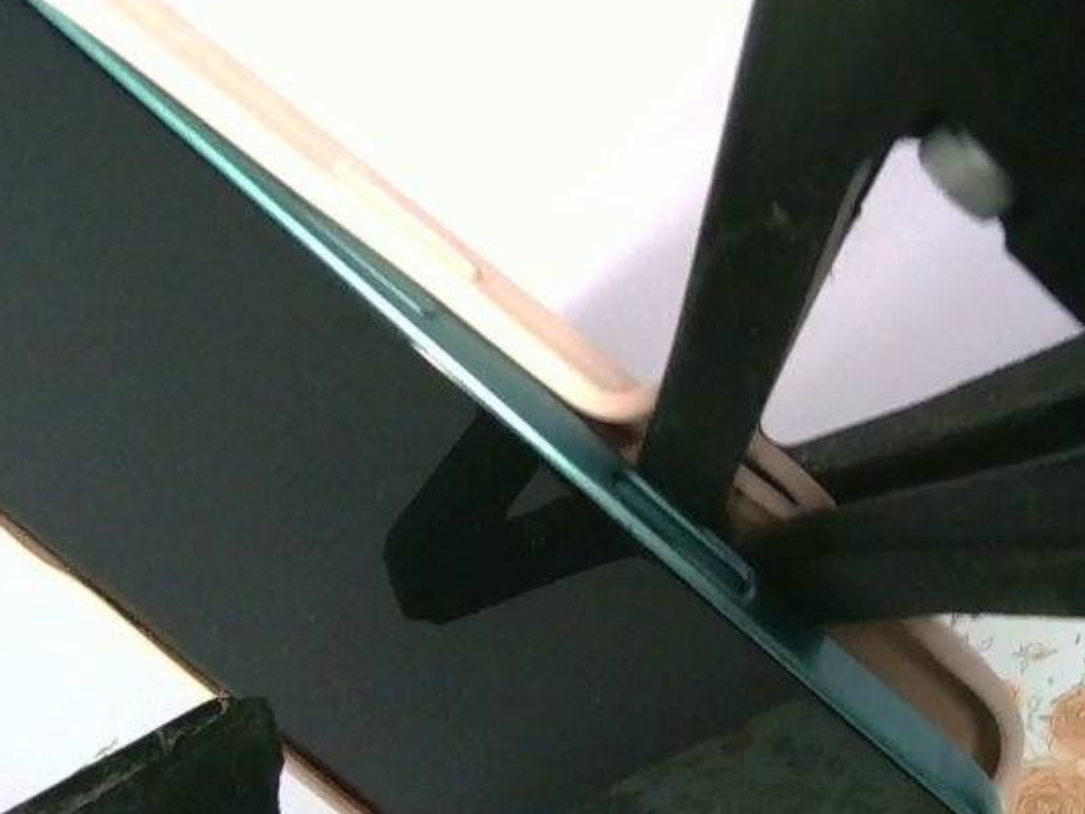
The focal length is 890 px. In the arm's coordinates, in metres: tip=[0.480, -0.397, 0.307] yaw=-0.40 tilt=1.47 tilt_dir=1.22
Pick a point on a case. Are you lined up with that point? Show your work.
Case: pixel (967, 674)
Going straight down, the gripper lands at: (740, 806)
Offset right in the image ≈ 0.029 m
Offset up in the image ≈ 0.009 m
Image right, in the arm's axes = (cos(yaw), sin(yaw)) = (cos(-0.40), sin(-0.40)) = (0.921, -0.389)
Image up, in the arm's axes = (-sin(yaw), cos(yaw)) = (0.389, 0.921)
Move = offset right × image right + offset up × image up = 0.029 × (0.921, -0.389) + 0.009 × (0.389, 0.921) = (0.030, -0.003) m
Goal = tip + move = (0.480, -0.397) + (0.030, -0.003) = (0.510, -0.400) m
Length of the move = √(0.030² + (-0.003)²) = 0.030 m
Lined up (within 0.02 m)? 0.030 ≥ 0.02, so no
